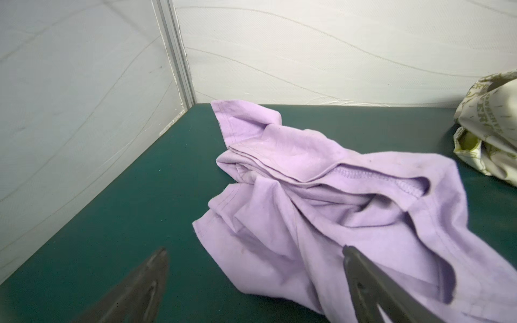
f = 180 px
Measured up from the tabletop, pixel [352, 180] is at 8.1 centimeters.
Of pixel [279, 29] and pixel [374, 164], pixel [374, 164] is lower.
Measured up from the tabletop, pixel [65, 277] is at 0.0 centimeters.
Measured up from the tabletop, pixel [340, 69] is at 7.3 centimeters.
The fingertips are 9.1 centimeters off the tabletop.
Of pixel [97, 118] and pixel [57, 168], pixel [97, 118] is higher.
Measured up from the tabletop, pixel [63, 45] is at 17.1 centimeters.
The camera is 18.8 centimeters above the tabletop.
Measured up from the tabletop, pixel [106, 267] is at 0.0 centimeters.
